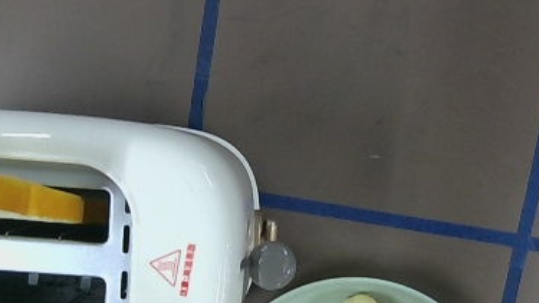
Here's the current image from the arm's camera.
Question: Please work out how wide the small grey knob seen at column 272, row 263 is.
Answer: 0.023 metres

